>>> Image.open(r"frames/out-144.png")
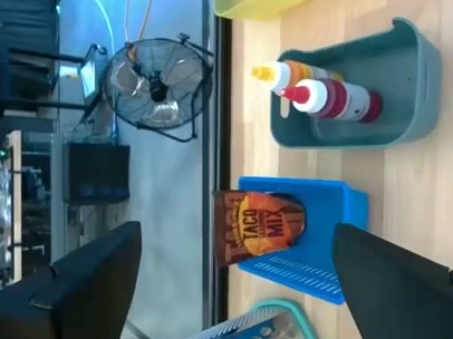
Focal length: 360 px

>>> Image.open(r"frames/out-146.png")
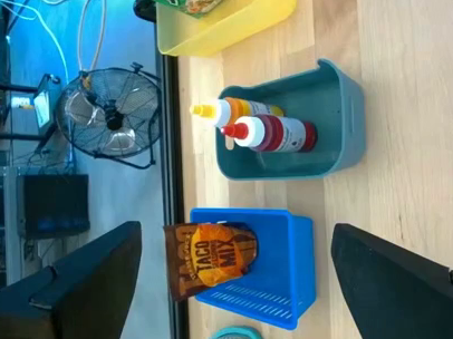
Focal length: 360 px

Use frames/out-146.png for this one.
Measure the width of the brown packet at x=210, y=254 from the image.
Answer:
The brown packet at x=210, y=254: about 7.0 centimeters.
